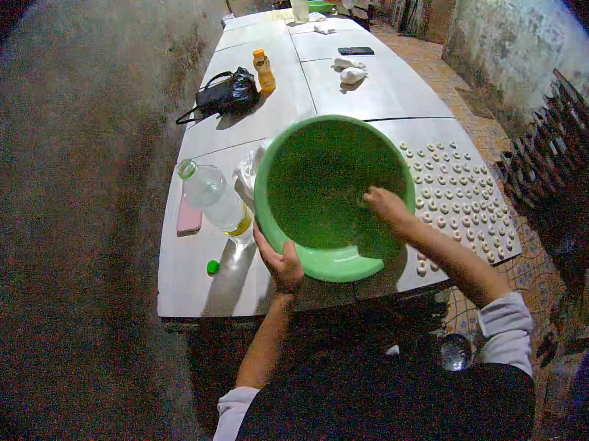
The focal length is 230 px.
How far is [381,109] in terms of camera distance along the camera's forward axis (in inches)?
25.10

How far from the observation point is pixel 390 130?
0.589 meters

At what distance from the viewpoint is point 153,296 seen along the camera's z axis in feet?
1.604

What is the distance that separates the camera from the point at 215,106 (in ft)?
2.461

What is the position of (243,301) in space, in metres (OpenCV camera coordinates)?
(-0.112, 0.176, 0.463)

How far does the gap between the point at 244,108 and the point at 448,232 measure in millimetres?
737

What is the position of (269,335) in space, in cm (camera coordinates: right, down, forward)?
(-4.2, 19.1, 34.0)

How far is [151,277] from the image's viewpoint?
0.506 metres

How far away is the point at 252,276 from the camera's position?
480 millimetres

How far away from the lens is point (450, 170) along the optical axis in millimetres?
493

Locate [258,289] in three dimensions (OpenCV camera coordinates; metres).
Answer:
(-0.078, 0.148, 0.469)

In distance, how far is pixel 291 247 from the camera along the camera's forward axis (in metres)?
0.348

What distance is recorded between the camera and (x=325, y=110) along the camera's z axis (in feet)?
2.151
